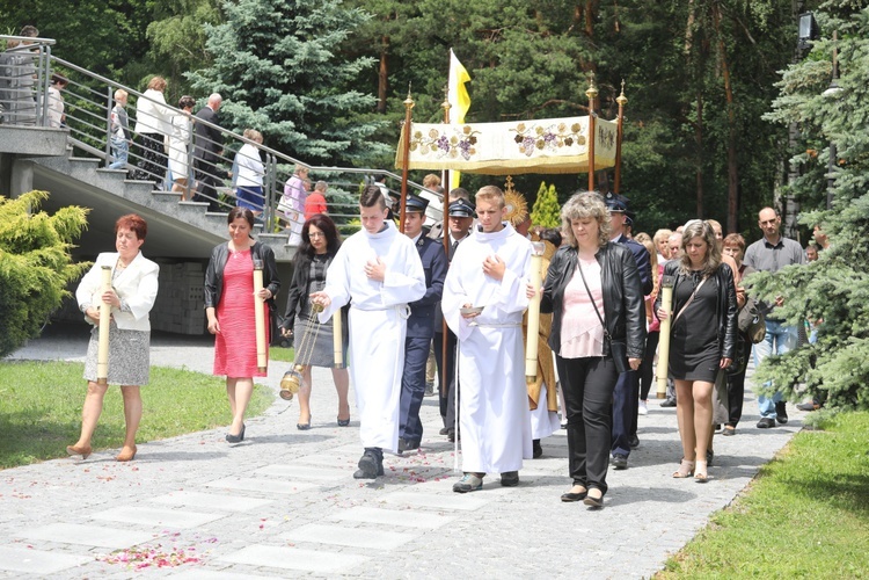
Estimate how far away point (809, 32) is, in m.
13.219
